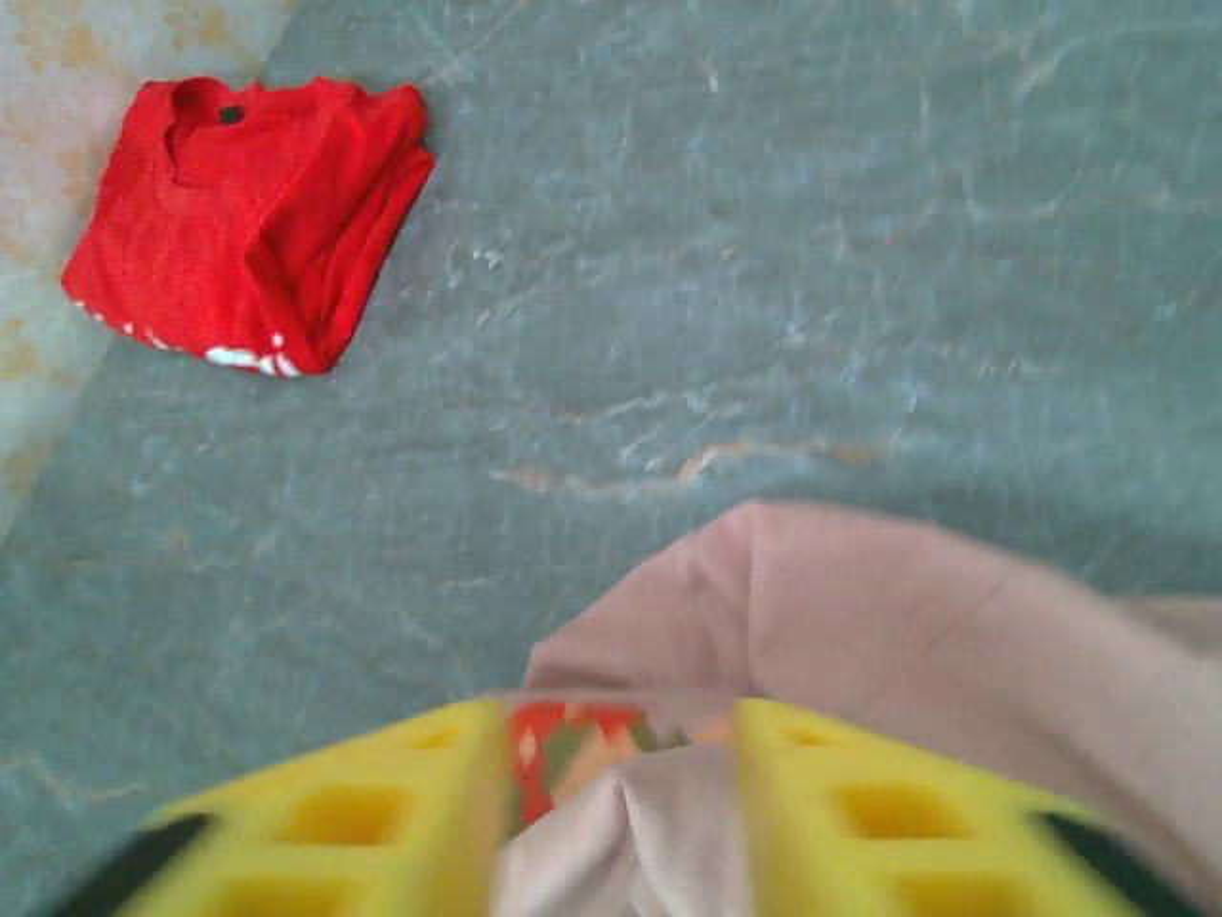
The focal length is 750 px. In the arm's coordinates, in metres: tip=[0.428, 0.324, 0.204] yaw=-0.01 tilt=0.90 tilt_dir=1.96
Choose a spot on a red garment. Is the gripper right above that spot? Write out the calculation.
Red garment: at (252, 205)
Going straight down, the gripper lands at: (859, 730)
Error right in the image ≈ -0.279 m
Error up in the image ≈ 0.264 m
Image right, in the arm's axes = (cos(yaw), sin(yaw)) = (cos(-0.01), sin(-0.01)) = (1.000, -0.010)
Image up, in the arm's axes = (-sin(yaw), cos(yaw)) = (0.010, 1.000)
Move = error right × image right + error up × image up = -0.279 × (1.000, -0.010) + 0.264 × (0.010, 1.000) = (-0.276, 0.267) m
Goal = tip + move = (0.428, 0.324) + (-0.276, 0.267) = (0.152, 0.591) m
Distance to move = √((-0.276)² + 0.267²) = 0.384 m
Lined up (within 0.02 m)? 0.384 ≥ 0.02, so no
